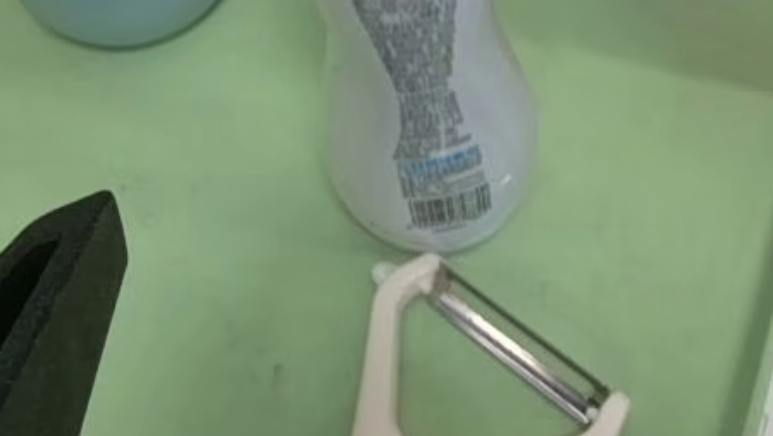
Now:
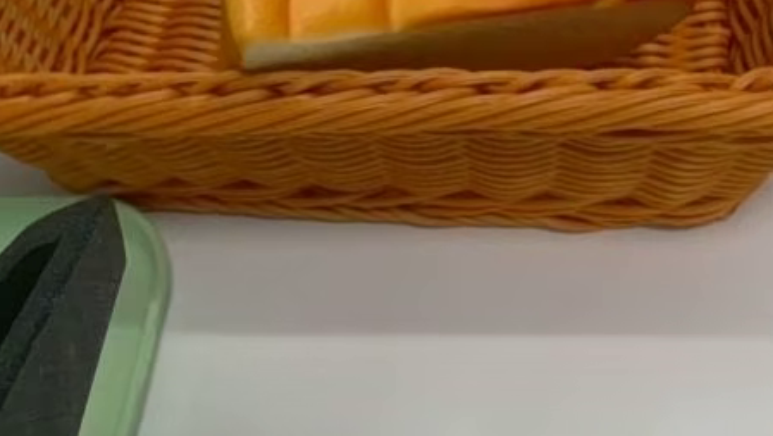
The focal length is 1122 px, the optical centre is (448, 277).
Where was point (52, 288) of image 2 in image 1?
on the gripper
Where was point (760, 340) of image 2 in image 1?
out of view
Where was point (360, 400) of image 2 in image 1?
out of view
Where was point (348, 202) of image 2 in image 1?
out of view
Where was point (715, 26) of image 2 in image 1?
out of view
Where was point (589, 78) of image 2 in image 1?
out of view
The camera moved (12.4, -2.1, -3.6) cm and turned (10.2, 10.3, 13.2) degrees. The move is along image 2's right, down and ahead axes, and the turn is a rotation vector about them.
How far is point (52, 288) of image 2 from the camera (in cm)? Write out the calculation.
Match in image 1: it moves with the camera, so can't triangulate
Estimated depth ≈ 10.0 cm
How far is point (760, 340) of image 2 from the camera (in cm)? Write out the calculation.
Match in image 1: out of view, so can't triangulate
Estimated depth ≈ 33.1 cm
